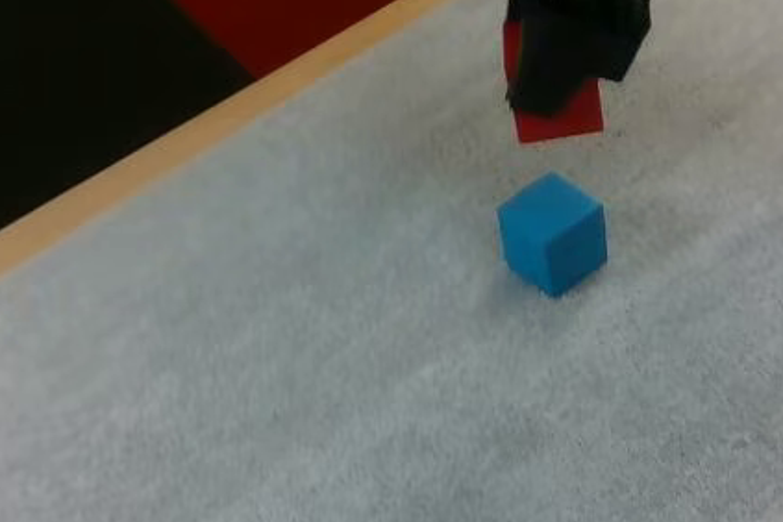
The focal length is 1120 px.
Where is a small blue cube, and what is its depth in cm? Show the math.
Pixel: (552, 236)
Endpoints: (509, 267), (596, 202)
Size in pixels = √((596 - 509)² + (267 - 202)²) = 109 px
True size ≈ 5.8 cm
Distance = focal length · true size / size in pixels = 1120 · 5.8 / 109 = 59.6 cm
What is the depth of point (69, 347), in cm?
60.1
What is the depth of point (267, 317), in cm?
59.5
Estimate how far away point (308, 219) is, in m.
0.639
